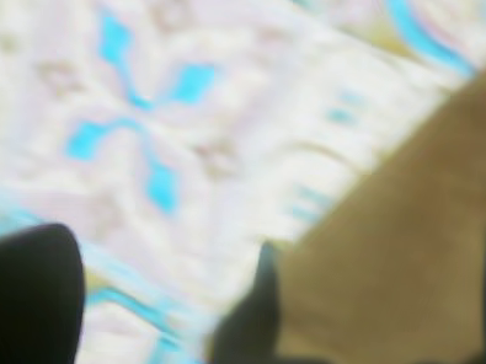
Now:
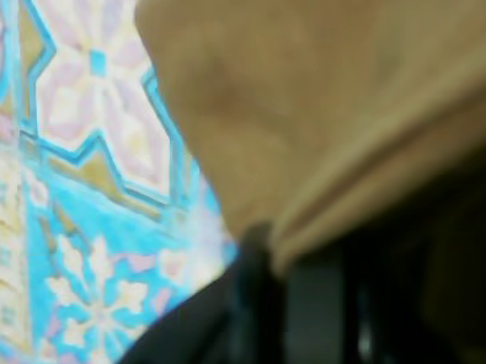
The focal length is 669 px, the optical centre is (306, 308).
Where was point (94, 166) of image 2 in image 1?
out of view
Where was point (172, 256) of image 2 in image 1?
out of view
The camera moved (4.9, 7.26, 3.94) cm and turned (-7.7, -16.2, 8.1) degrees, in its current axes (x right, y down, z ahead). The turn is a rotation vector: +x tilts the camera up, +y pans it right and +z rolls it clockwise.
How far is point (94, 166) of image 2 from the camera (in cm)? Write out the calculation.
Match in image 1: out of view, so can't triangulate
Depth ~ 22.9 cm
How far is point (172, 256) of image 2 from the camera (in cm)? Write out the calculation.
Match in image 1: out of view, so can't triangulate
Depth ~ 21.9 cm
